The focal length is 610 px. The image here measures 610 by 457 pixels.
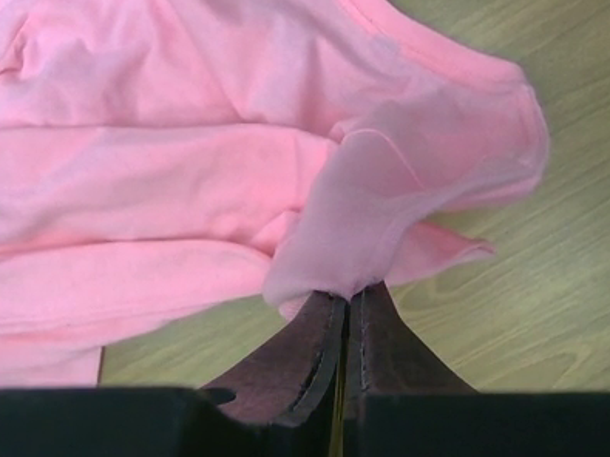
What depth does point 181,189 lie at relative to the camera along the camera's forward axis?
13.73 inches

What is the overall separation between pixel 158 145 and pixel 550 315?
0.787 ft

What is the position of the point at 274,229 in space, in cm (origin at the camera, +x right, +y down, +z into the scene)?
(-1.7, 0.0, 35.2)

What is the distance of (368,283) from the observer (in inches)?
5.08

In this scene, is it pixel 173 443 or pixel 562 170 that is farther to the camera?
pixel 562 170

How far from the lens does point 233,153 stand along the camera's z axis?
0.34 m

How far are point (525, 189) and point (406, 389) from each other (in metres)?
0.28

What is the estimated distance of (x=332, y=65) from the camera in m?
0.34

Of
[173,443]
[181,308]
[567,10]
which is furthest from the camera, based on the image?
[181,308]

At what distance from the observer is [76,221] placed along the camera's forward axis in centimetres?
35.8

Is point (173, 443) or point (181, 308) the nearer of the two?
point (173, 443)

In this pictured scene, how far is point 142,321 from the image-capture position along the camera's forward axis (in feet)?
1.23

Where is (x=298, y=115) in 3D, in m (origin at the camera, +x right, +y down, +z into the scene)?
(-0.003, -0.063, 0.337)

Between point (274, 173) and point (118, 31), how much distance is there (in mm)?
127

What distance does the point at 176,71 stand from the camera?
0.36 m

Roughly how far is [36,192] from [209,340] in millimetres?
128

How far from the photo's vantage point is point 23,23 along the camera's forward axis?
14.69 inches

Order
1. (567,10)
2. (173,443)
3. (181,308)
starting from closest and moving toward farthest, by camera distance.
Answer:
(173,443) < (567,10) < (181,308)

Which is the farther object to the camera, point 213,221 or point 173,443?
point 213,221

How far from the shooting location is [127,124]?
14.12 inches

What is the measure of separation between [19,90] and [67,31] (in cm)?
4.6

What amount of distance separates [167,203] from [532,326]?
0.723ft

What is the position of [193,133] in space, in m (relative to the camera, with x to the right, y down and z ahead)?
(-0.060, -0.052, 0.343)
